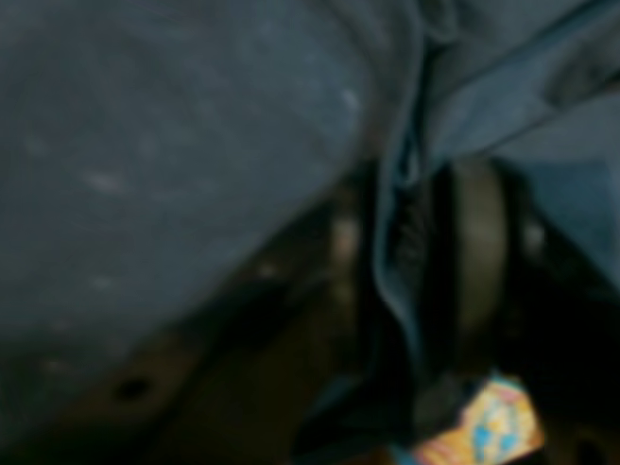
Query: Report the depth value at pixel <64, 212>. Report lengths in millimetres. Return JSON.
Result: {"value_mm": 126}
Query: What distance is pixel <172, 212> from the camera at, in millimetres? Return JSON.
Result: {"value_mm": 120}
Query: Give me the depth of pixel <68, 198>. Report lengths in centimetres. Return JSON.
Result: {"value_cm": 12.5}
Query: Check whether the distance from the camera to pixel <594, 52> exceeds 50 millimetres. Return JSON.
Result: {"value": true}
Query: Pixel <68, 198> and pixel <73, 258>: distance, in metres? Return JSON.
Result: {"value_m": 0.014}
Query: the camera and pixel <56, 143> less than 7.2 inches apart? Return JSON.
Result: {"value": true}
